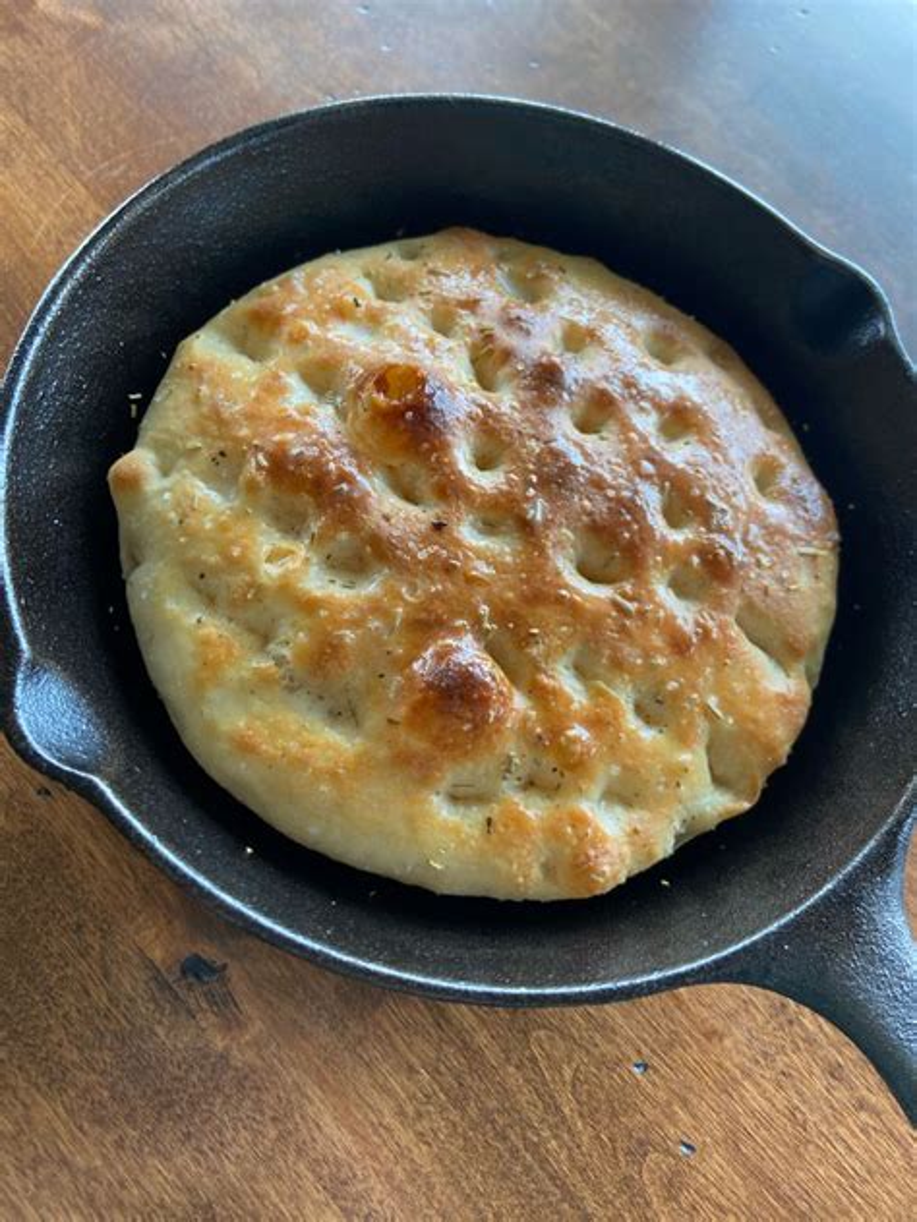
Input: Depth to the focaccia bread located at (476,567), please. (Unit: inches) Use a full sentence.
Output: Seen from the camera, the focaccia bread located at (476,567) lies at a depth of 18.8 inches.
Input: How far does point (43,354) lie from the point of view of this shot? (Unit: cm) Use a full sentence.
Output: Looking through the camera, point (43,354) is about 47.2 centimeters away.
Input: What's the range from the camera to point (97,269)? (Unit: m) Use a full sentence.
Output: Relative to the camera, point (97,269) sits at a depth of 0.486 meters.
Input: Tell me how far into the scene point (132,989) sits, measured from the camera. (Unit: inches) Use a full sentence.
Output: Relative to the camera, point (132,989) sits at a depth of 18.8 inches.
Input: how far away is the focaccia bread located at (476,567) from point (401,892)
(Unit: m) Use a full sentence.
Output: The direct distance between point (401,892) and the focaccia bread located at (476,567) works out to 0.087 meters.
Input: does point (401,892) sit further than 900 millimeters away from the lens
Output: No.
